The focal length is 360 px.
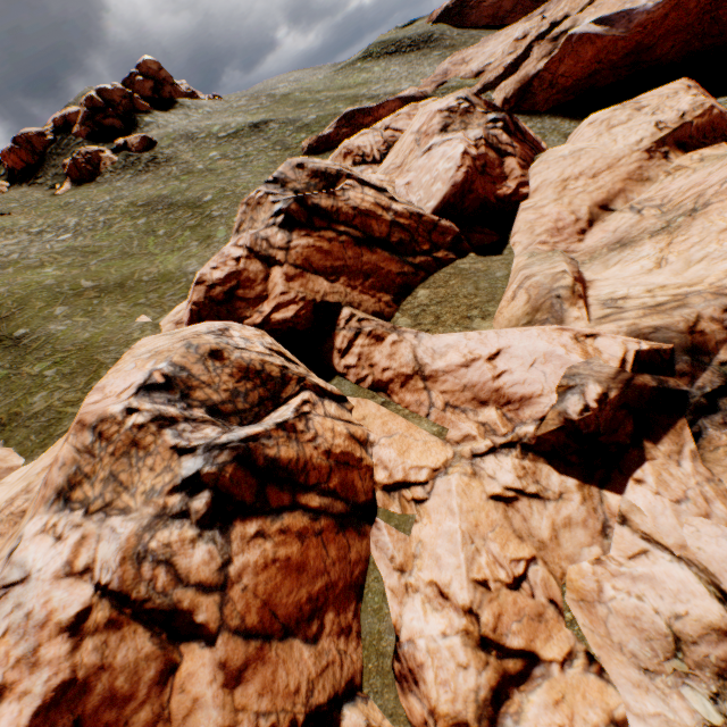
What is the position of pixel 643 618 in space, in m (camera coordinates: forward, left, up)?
(9.38, -7.23, -6.58)

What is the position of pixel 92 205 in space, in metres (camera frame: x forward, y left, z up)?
(42.75, 31.86, 18.64)

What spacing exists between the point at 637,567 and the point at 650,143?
24.9 meters

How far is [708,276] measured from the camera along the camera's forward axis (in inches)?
562

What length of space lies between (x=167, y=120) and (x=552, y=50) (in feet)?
173

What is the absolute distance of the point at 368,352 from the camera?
1780 cm

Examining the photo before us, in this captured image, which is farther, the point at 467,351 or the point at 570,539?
the point at 467,351

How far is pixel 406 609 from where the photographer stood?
10875 mm

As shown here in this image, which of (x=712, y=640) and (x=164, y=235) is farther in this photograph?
(x=164, y=235)

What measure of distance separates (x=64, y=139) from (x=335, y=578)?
72577mm

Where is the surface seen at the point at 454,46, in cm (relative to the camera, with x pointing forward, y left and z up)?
(6025, -1516, 5262)

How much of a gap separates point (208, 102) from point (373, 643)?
78.3 metres

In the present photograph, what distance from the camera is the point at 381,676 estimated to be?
1013 cm

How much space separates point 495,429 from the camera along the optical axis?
13703 mm

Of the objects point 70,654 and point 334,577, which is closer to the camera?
point 70,654

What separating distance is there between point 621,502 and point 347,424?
31.0 feet

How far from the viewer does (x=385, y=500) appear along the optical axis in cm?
1341

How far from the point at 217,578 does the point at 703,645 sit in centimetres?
1172

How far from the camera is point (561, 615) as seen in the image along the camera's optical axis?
33.4ft

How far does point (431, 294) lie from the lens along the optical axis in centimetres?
2088

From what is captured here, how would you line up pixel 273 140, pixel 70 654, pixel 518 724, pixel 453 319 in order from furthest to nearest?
pixel 273 140
pixel 453 319
pixel 518 724
pixel 70 654

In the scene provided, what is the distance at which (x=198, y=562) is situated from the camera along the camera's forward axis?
891 cm

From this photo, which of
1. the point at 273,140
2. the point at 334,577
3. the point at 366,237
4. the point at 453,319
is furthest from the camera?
the point at 273,140
